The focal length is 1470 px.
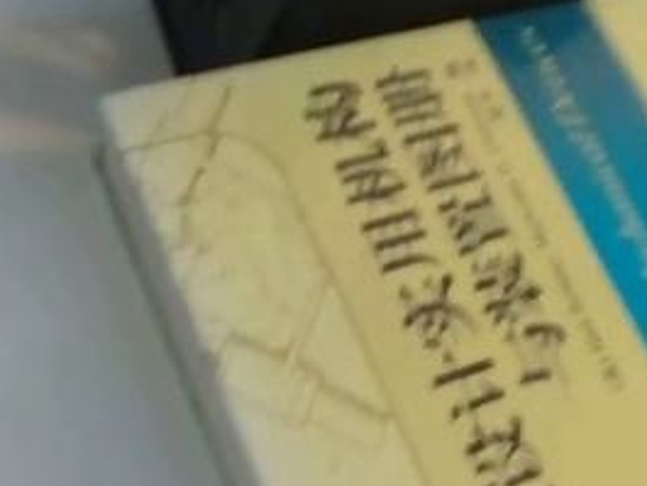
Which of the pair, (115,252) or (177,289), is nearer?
(177,289)

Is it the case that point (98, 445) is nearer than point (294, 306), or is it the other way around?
point (294, 306)

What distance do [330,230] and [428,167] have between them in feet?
0.120

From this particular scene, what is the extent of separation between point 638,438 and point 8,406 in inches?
6.80

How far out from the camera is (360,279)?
361 mm

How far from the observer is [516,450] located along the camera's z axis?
13.95 inches

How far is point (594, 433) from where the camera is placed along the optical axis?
1.195 ft

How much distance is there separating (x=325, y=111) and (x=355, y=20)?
0.163 feet

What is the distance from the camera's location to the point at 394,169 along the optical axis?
38.1 centimetres

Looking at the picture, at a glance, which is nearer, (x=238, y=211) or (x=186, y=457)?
(x=238, y=211)

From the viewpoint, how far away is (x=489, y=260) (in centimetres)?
37.8

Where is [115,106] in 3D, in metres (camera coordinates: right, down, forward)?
(-0.051, -0.034, 0.361)

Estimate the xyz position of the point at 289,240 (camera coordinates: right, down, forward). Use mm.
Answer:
(-8, -1, 360)

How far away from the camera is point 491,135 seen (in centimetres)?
39.7

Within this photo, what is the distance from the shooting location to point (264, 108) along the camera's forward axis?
375mm

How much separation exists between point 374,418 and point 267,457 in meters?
0.028

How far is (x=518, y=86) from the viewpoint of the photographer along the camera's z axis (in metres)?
0.409

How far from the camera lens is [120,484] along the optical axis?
1.375 feet

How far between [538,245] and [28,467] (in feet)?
0.501

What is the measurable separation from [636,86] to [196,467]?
0.549 ft

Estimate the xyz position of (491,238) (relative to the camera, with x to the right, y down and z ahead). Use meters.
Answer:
(0.043, -0.001, 0.381)
